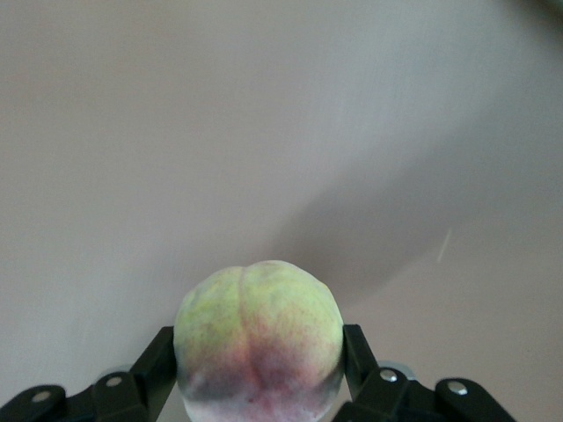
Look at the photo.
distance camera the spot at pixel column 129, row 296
roughly 24.8 centimeters
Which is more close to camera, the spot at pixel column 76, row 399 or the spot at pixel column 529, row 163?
the spot at pixel column 76, row 399
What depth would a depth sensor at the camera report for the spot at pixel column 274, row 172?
roughly 24.2 centimeters
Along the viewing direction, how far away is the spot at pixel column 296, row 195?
roughly 24.2 centimeters
